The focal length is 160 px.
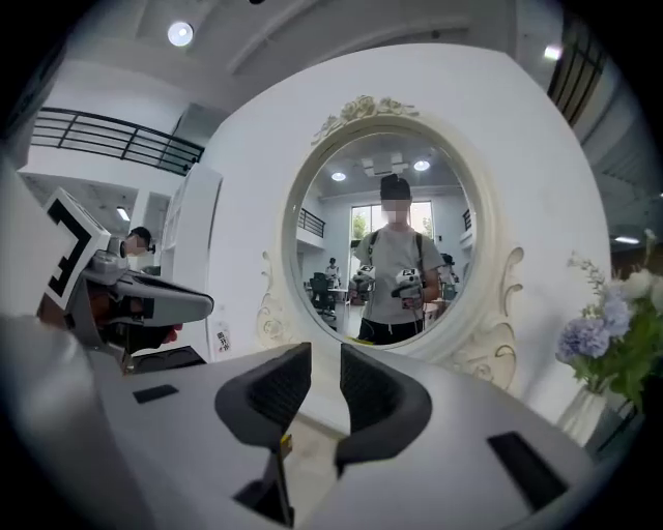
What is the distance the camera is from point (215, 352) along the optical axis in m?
0.435

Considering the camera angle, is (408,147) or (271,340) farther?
(271,340)

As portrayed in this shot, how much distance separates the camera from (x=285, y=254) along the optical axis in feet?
1.414

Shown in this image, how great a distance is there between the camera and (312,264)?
42.7 cm

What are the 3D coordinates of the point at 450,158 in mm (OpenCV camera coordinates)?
(267, -237, 248)

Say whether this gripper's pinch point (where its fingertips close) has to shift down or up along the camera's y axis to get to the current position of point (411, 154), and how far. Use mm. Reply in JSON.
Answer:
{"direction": "up", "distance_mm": 328}

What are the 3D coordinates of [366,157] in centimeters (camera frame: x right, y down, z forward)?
(10.5, -29.8, 36.8)

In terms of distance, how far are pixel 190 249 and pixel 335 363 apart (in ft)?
3.997

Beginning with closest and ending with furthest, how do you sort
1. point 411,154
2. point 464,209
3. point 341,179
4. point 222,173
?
point 464,209 → point 411,154 → point 341,179 → point 222,173

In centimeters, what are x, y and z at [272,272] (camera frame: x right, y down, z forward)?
(-15.7, 1.5, 43.6)

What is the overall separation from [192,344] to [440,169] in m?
1.643

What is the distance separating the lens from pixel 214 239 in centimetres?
95.9

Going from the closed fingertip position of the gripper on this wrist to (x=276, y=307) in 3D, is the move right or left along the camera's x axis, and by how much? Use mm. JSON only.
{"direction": "left", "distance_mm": 143}

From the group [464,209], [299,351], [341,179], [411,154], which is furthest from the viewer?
[341,179]

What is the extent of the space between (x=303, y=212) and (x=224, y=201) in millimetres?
853

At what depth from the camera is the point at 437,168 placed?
10.84 inches

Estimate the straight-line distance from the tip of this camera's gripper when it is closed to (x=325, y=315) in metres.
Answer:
0.290

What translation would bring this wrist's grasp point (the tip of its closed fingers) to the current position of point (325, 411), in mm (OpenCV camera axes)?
(4, 221, 128)

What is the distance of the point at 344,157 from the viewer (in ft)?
1.307

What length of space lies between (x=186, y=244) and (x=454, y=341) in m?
1.425

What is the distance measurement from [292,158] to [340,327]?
54.4 cm

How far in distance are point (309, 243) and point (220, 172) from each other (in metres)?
1.249

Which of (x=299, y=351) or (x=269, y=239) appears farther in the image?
(x=269, y=239)

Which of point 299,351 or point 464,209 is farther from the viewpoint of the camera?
point 464,209

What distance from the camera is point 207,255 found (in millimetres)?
1026

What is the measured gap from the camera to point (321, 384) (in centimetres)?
32.1

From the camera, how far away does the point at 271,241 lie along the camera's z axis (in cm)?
44.4
